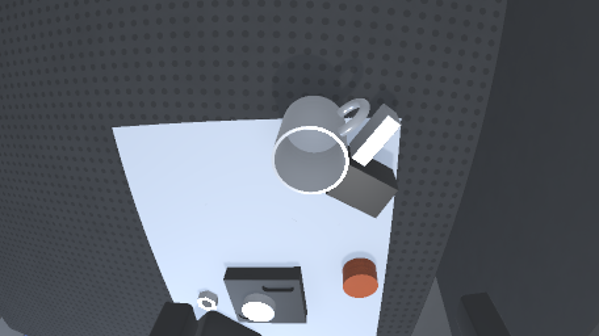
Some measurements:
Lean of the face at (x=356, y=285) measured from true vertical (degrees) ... 90
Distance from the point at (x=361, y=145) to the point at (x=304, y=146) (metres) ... 0.077
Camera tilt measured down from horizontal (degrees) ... 60
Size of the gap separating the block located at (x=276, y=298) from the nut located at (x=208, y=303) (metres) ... 0.035
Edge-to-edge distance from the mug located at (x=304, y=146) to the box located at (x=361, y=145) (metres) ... 0.011
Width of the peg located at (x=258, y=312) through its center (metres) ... 0.052
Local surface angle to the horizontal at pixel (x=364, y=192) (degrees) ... 0
